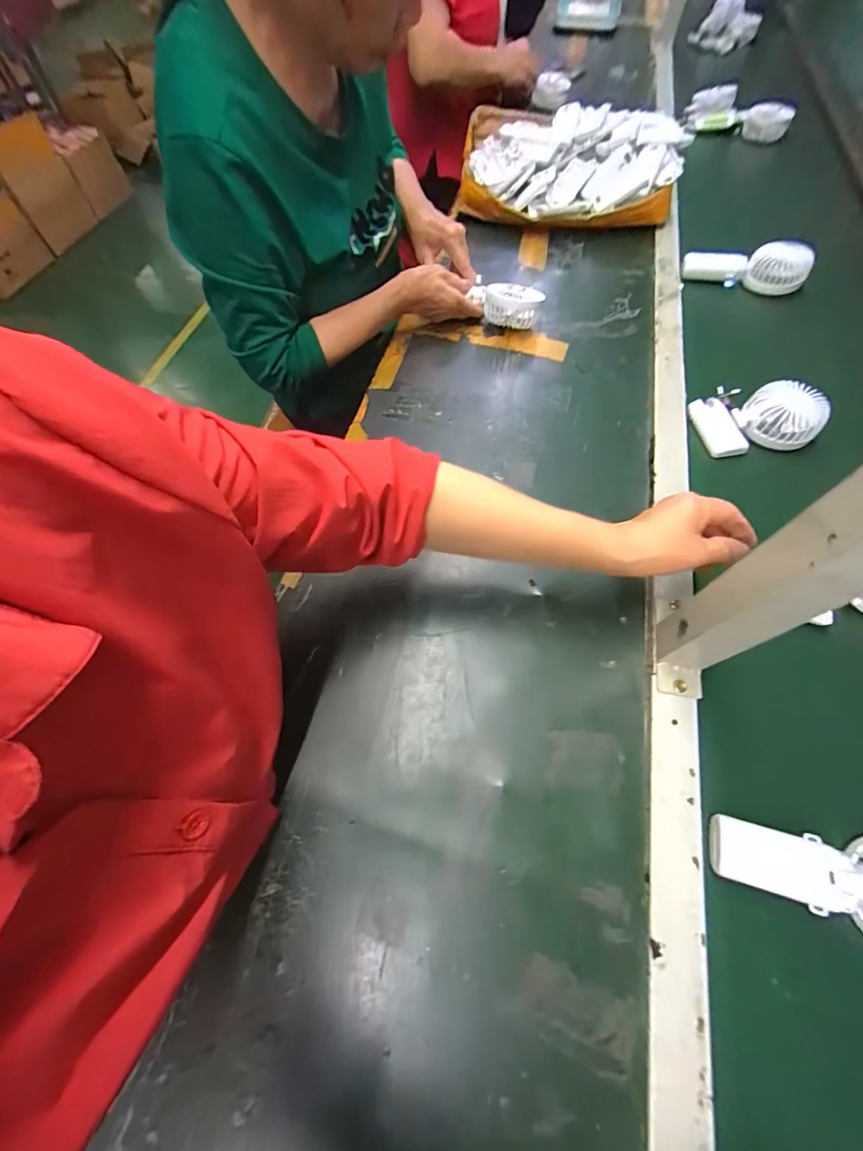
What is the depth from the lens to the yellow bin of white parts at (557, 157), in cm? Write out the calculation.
Edges: (462, 166), (682, 166)
Real size across the view ≈ 41.4 cm
Size in pixels = 682 − 462 = 220 px
Focal length ≈ 420 px
Distance from the camera = focal length × real size / size in pixels = 420 × 41.4 / 220 = 79.0 cm
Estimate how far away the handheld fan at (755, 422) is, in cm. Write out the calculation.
Edges: (697, 434), (830, 405)
Real size across the view ≈ 17.4 cm
Size in pixels = √((830 − 697)² + (434 − 405)²) = 136 px
Distance from the camera = focal length × real size / size in pixels = 420 × 17.4 / 136 = 53.7 cm
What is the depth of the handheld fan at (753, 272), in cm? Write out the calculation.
Edges: (681, 269), (812, 269)
Real size across the view ≈ 21.3 cm
Size in pixels = 812 − 681 = 131 px
Distance from the camera = focal length × real size / size in pixels = 420 × 21.3 / 131 = 68.3 cm
